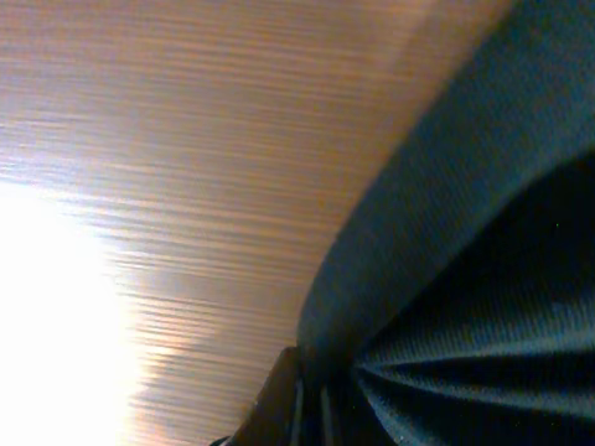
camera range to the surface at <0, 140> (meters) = 0.09
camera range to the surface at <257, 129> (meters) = 0.08
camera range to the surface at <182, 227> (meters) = 0.09
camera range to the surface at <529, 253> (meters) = 0.09
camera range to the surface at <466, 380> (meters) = 0.10
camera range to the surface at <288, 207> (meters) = 0.09
